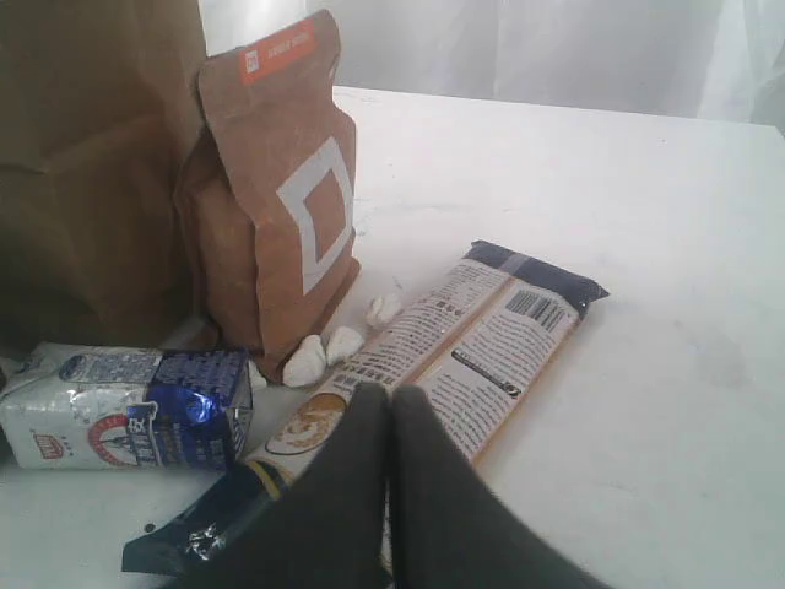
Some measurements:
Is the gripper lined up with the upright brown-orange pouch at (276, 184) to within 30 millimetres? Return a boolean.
False
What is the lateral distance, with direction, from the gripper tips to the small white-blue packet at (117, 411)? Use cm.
Left: 12.0 centimetres
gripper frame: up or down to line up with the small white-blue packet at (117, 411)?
Down
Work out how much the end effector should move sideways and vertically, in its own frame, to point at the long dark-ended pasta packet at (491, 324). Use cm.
Right: 6.3 centimetres and down: 8.6 centimetres
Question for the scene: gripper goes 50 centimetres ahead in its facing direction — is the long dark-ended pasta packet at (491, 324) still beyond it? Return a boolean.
False
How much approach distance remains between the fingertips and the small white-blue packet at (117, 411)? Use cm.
13.2 centimetres
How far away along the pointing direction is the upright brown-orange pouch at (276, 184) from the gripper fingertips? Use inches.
7.6 inches
